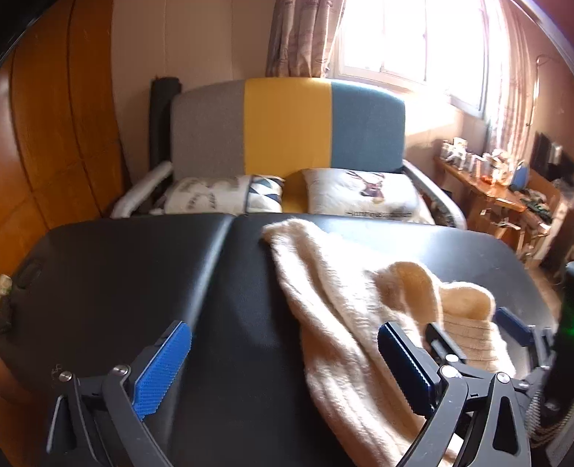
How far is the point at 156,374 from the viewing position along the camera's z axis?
0.212ft

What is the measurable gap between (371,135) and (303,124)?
303 mm

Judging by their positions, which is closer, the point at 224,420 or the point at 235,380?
the point at 224,420

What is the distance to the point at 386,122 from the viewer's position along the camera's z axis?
88.2 cm

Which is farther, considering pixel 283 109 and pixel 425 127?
pixel 425 127

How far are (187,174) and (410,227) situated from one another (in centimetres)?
91.8

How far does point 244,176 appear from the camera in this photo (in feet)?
3.103

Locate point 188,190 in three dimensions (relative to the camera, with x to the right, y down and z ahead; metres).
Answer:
(-0.414, -0.189, 0.881)

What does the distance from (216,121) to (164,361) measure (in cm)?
99.5

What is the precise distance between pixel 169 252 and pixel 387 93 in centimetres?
109.0

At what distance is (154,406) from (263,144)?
0.962m

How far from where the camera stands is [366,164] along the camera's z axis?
944 mm

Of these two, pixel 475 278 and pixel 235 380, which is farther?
pixel 475 278

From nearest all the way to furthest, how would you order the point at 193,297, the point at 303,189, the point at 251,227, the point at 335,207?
1. the point at 193,297
2. the point at 251,227
3. the point at 335,207
4. the point at 303,189

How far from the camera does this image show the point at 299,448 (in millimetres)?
161

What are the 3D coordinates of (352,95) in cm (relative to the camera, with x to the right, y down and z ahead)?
(28.9, -61.7, 83.8)

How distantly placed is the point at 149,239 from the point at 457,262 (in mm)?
759

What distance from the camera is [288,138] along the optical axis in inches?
35.44

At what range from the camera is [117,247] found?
483 mm

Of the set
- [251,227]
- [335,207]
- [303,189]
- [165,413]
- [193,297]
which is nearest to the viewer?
[165,413]

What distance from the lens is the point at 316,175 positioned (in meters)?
0.920

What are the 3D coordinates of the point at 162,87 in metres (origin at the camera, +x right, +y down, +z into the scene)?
(-0.607, -0.745, 0.823)

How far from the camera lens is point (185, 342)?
0.316 ft
